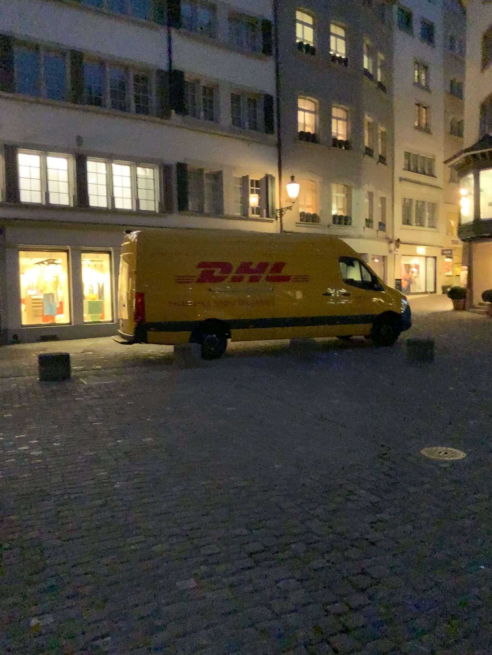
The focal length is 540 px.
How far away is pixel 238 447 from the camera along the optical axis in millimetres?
4504

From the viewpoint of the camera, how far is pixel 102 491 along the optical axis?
141 inches

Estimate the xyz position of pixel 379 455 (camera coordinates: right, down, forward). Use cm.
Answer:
(103, 104, 415)

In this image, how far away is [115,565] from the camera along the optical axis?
262 cm

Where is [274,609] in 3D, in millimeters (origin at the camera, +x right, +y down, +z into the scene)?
(121, 1196, 2246)

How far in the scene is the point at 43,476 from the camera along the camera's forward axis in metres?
3.93

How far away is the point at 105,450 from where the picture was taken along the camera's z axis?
14.7 feet

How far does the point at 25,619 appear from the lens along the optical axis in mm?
2219

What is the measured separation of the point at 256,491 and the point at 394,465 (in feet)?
3.53

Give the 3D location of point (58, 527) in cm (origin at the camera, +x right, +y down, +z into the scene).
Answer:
(-106, 117, 308)

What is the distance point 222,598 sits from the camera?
7.62ft

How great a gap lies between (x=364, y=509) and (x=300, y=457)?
1.04m

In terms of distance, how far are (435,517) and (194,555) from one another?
1364mm

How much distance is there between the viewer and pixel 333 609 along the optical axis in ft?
7.33

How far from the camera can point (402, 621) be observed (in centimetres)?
214
